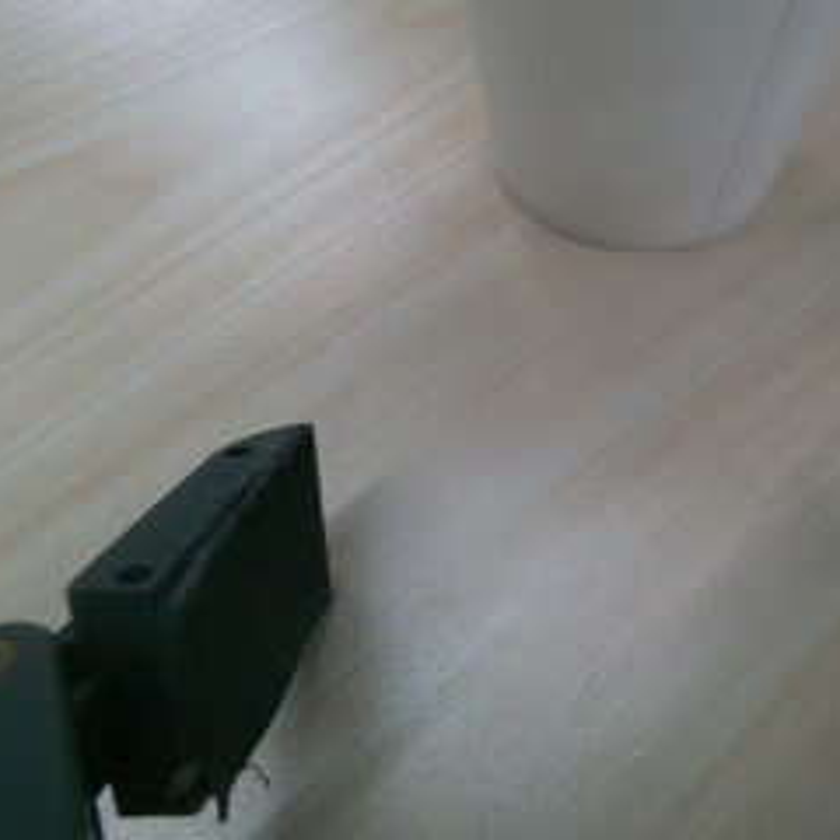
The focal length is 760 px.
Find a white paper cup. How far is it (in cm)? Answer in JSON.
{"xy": [652, 96], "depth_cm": 10.3}
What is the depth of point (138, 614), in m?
0.057
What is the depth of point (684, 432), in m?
0.115
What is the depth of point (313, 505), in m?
0.086
